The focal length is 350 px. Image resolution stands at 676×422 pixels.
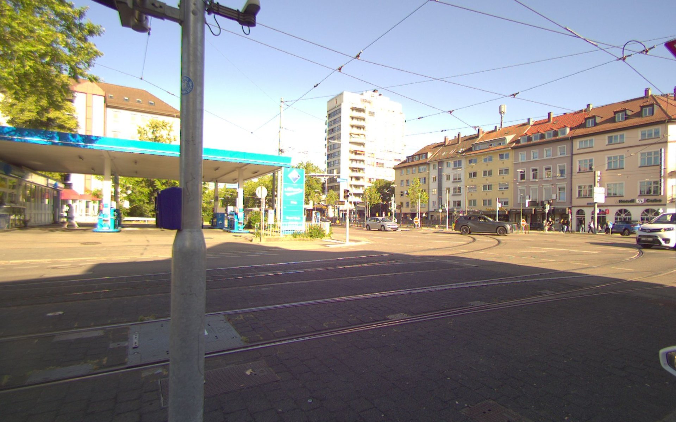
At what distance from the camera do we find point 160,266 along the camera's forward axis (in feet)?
28.7

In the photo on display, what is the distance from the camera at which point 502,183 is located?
214 feet

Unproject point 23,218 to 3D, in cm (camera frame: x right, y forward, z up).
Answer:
(-2035, 2227, -29)

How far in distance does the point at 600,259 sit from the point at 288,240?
12874mm

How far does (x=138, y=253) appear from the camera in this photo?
499 inches

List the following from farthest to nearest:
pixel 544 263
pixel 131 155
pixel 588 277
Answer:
1. pixel 131 155
2. pixel 544 263
3. pixel 588 277

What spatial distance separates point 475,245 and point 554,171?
166ft

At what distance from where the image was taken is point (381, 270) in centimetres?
842

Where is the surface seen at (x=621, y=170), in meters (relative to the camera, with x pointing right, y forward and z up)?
(39.74, 48.96, 5.90)

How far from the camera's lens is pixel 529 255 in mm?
12296

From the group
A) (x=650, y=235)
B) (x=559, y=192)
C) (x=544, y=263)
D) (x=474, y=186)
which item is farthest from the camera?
(x=474, y=186)

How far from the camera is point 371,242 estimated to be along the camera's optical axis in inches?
727

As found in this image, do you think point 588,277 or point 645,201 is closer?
point 588,277

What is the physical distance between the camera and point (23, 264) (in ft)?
31.2

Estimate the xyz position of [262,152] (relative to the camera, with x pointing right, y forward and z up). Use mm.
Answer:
(-5200, 23210, 3903)

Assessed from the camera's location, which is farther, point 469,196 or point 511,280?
point 469,196

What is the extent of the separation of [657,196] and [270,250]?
54.9 metres

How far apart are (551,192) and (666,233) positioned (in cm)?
4463

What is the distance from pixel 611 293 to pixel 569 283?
86 cm

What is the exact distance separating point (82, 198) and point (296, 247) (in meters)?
43.7

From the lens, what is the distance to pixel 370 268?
29.0 feet

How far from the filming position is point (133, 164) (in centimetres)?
2636

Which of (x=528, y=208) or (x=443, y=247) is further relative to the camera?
(x=528, y=208)
